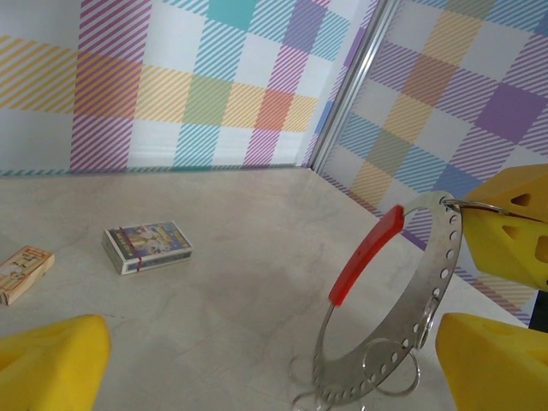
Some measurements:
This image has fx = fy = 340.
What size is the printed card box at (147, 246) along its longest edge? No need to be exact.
About 91mm.
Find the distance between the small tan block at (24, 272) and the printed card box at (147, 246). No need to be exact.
Just about 118mm.
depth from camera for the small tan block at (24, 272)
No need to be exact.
305mm.
